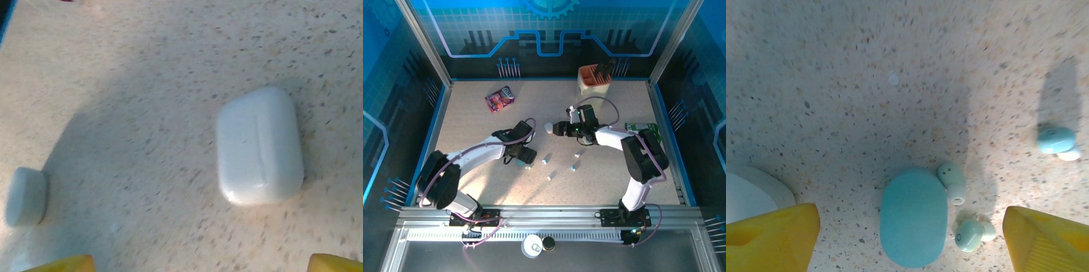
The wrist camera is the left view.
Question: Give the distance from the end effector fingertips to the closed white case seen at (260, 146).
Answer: around 2.9 inches

